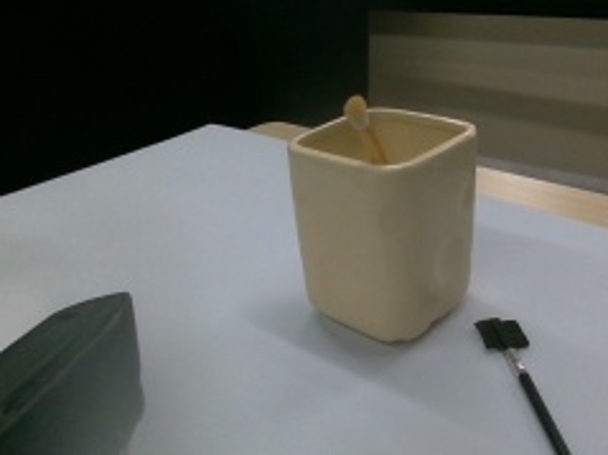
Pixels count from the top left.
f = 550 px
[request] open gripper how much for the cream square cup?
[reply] 9.7 cm
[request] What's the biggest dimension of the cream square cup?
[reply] 13.7 cm
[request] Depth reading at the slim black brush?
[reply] 24.8 cm
